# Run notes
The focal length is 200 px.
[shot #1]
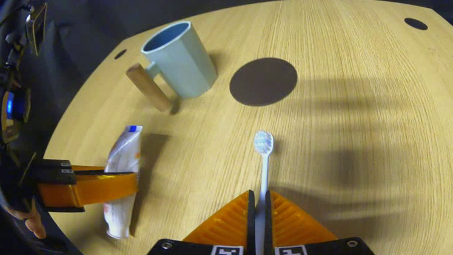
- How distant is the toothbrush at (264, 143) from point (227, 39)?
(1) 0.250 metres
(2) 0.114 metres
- (1)
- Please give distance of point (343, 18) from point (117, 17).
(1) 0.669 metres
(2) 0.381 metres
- (1)
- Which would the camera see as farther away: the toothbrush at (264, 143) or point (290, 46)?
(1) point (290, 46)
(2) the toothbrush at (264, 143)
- (1)
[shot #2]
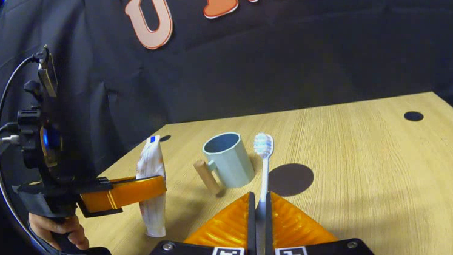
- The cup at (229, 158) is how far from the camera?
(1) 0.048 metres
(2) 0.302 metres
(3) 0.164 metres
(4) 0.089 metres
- (2)
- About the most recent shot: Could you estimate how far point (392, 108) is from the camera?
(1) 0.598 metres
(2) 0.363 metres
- (2)
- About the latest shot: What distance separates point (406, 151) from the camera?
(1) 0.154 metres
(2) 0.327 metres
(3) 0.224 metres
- (3)
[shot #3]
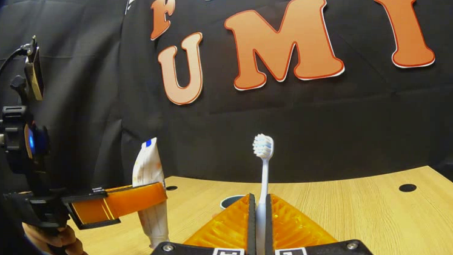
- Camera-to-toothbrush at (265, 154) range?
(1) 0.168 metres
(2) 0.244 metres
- (1)
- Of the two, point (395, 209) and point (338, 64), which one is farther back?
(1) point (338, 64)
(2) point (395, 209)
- (1)
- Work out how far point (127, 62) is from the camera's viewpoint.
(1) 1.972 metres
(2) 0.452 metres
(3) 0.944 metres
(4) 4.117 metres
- (3)
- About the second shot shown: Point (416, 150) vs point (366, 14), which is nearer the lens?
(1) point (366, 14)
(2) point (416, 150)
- (2)
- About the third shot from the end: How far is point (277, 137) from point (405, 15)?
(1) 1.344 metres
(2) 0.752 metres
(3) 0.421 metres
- (3)
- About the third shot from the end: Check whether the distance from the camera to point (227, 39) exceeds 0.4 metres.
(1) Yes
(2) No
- (2)
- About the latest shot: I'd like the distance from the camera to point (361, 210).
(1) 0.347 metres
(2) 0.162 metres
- (1)
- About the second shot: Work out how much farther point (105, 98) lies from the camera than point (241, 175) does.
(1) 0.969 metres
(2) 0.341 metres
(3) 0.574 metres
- (3)
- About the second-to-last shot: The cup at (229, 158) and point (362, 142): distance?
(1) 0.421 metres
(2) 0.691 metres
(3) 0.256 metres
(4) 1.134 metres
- (3)
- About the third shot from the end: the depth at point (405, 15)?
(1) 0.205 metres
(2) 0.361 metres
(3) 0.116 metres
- (1)
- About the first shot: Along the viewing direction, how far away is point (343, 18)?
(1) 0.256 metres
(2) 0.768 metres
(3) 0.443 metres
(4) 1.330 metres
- (1)
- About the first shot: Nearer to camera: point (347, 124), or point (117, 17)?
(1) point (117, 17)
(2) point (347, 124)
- (2)
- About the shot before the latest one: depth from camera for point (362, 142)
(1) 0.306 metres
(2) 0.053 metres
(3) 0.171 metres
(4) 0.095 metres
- (1)
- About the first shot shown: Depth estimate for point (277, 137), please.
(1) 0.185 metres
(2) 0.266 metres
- (1)
